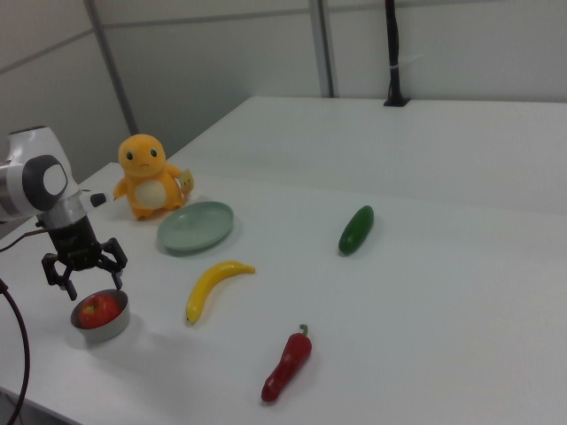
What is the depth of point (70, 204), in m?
0.973
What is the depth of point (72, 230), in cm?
99.0
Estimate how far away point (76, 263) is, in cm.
104.1
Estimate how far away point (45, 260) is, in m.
1.032
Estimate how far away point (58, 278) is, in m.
1.060
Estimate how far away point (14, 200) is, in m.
0.851
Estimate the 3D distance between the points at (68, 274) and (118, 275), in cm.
9.2
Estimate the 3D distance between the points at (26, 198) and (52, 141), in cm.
13.8
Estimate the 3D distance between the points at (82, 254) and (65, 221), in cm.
8.9
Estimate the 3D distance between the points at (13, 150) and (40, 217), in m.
0.140
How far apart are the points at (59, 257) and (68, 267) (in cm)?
2.6
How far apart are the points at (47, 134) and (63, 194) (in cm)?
10.8
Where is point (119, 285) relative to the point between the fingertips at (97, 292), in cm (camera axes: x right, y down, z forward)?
4.8, -1.6, -1.1
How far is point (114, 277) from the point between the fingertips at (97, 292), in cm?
5.8
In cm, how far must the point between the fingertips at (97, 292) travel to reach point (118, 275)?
6.3
